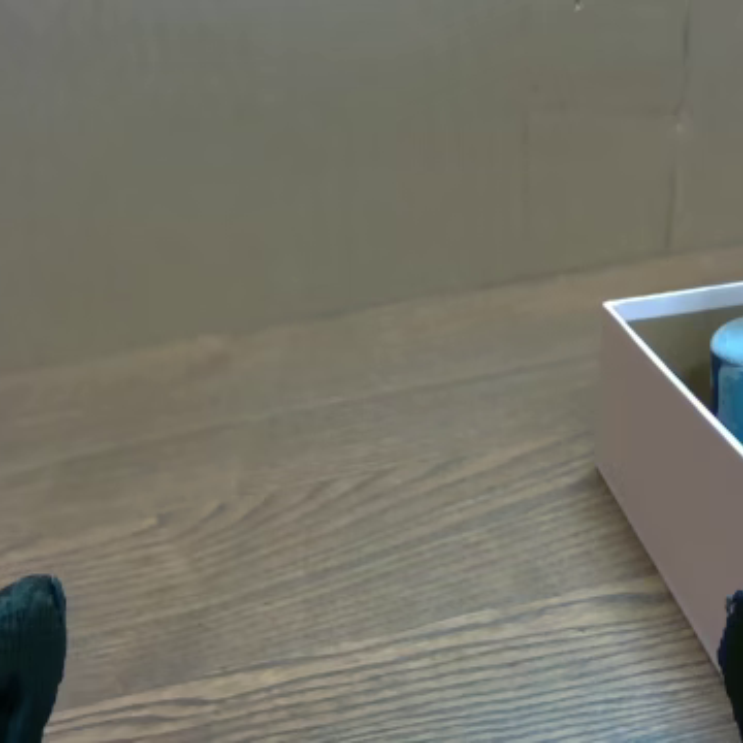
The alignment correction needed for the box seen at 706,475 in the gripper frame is 11.6cm to the right and 7.3cm down.
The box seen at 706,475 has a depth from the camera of 25.0cm.
